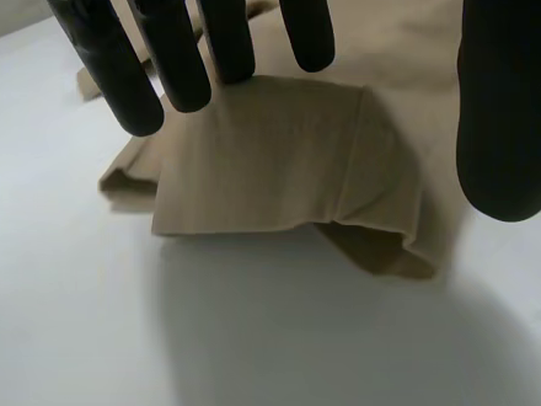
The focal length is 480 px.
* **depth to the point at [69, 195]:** 10 in
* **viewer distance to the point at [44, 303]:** 8 in
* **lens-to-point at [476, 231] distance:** 6 in
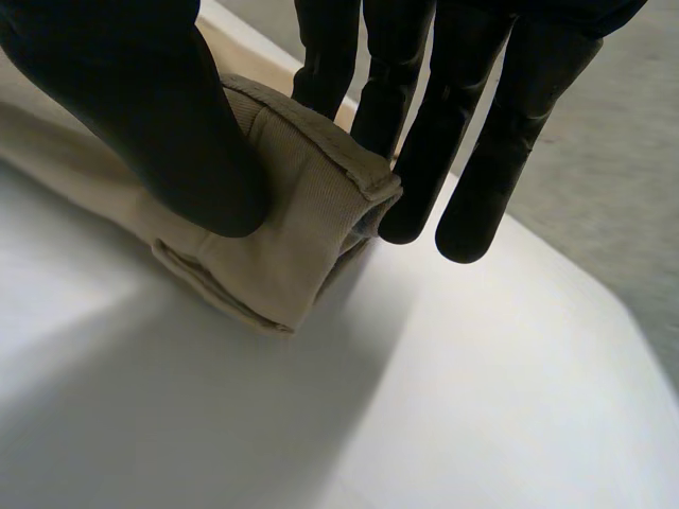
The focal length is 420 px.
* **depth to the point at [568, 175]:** 22 in
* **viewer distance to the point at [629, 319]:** 21 in
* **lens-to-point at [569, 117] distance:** 22 in
